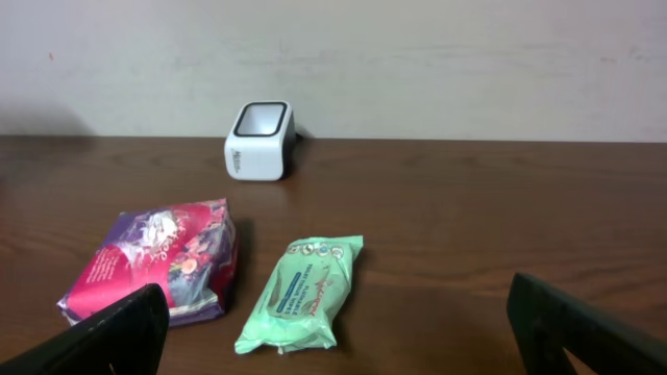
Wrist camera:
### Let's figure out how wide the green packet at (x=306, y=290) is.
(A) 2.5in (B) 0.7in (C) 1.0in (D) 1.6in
(A) 2.5in

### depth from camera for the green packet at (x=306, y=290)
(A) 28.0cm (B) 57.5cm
(A) 28.0cm

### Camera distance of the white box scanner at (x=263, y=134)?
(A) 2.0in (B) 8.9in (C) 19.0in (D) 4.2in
(C) 19.0in

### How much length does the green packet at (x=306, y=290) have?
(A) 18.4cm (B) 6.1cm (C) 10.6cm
(C) 10.6cm

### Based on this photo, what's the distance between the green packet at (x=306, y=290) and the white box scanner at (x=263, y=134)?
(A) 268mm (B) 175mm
(A) 268mm

